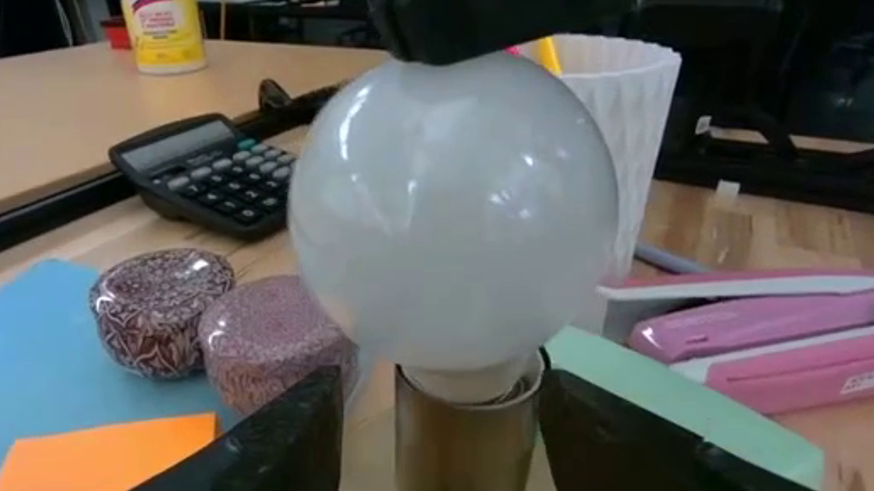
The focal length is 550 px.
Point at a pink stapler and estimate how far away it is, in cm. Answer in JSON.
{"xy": [794, 342], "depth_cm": 21.6}
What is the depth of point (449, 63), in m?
0.08
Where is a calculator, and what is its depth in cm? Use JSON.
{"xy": [208, 175], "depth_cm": 41.0}
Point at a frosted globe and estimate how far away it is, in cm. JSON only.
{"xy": [454, 194], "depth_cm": 7.4}
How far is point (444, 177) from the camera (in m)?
0.07
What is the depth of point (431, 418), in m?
0.11
